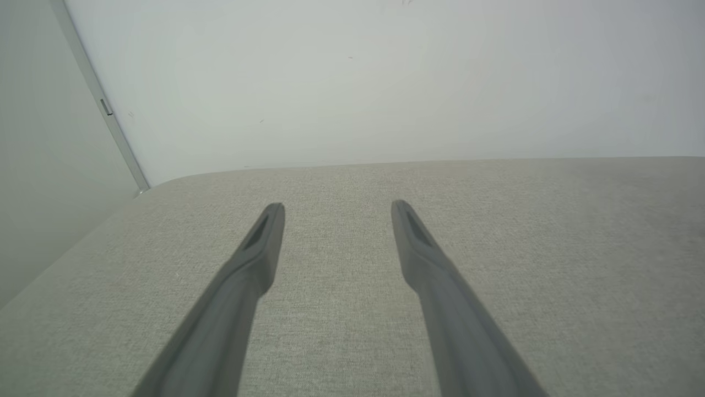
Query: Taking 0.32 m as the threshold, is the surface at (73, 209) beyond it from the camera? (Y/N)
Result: Y
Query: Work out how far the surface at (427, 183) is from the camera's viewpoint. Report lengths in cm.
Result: 38.9 cm
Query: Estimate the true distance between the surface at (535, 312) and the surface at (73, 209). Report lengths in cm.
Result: 78.8 cm
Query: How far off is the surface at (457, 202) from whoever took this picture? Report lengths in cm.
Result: 33.7 cm
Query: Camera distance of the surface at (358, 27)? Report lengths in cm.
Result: 52.1 cm
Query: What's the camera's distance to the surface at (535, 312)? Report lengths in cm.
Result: 20.6 cm
